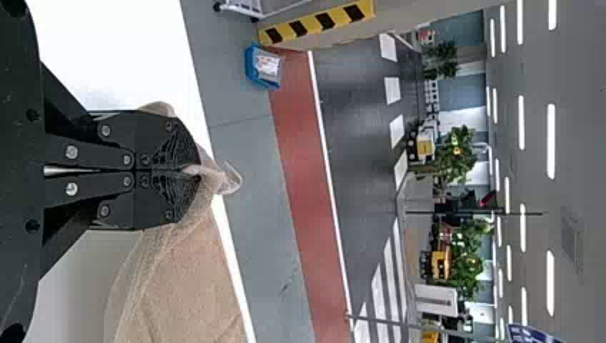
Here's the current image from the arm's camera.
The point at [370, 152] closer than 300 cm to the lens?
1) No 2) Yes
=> 1) No
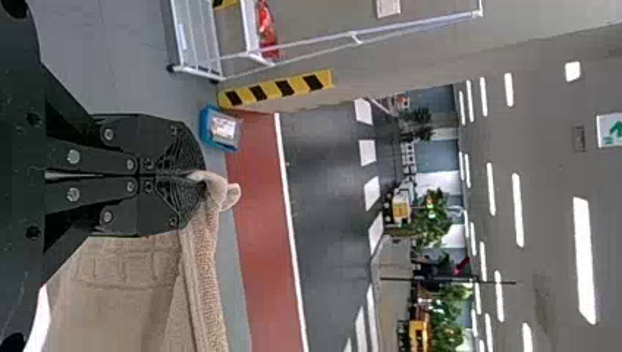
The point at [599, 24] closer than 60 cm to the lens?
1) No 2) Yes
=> 1) No
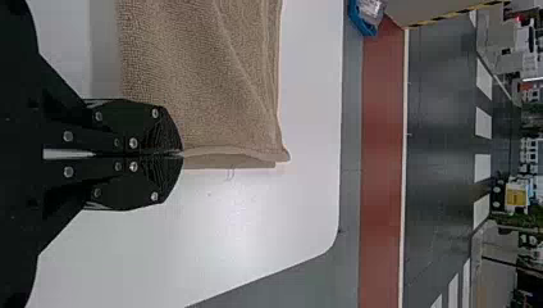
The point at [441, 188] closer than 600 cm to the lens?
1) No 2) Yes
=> 2) Yes
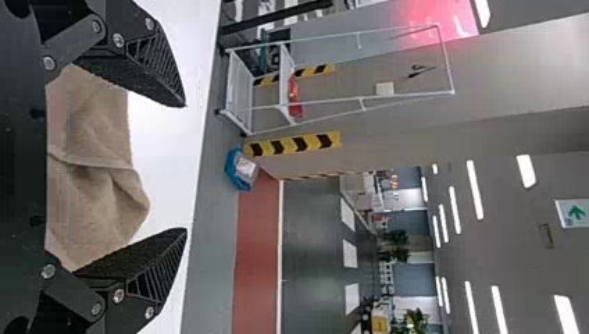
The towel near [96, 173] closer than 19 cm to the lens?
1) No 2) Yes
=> 1) No
